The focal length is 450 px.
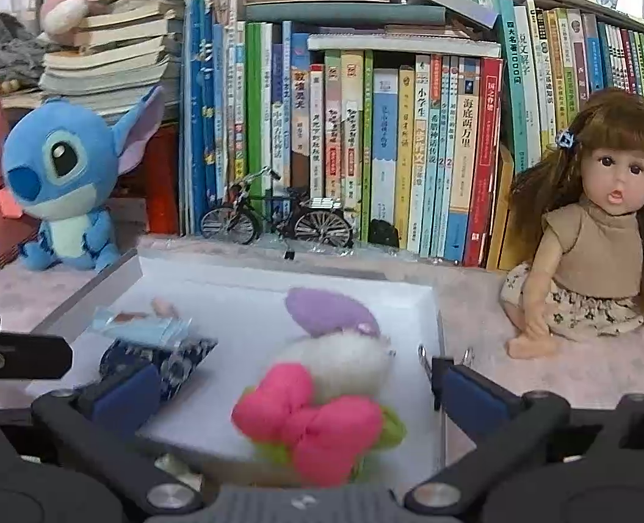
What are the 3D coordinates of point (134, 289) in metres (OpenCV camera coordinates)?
(-0.184, 0.028, 0.421)

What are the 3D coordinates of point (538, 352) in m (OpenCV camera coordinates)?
(0.177, 0.074, 0.338)

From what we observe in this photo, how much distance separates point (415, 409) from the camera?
0.920 feet

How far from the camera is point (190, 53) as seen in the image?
1.484 ft

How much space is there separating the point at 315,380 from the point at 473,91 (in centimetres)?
35.3

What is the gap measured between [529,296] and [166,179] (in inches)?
16.31

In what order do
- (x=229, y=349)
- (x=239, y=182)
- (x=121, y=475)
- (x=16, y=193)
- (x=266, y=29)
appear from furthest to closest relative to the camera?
1. (x=239, y=182)
2. (x=266, y=29)
3. (x=16, y=193)
4. (x=229, y=349)
5. (x=121, y=475)

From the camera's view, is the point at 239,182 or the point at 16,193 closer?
the point at 16,193

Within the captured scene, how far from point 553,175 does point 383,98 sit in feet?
0.68

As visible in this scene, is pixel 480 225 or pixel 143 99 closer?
pixel 143 99

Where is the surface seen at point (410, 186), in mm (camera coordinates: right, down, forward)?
(101, -85, 508)

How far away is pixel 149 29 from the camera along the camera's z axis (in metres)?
0.46

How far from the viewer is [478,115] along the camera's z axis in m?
0.44

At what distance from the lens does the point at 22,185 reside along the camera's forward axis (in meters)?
0.38

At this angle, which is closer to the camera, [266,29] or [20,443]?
[20,443]

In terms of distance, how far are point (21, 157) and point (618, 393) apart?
57.2 centimetres

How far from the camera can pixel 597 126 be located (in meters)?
0.31

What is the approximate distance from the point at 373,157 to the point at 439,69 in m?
0.13

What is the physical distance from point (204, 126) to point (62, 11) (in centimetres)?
25.7

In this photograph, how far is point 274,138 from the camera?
50.2 cm

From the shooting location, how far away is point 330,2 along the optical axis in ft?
1.39

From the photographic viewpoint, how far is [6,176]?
1.233 feet

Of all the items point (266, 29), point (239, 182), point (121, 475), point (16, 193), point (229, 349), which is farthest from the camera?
point (239, 182)
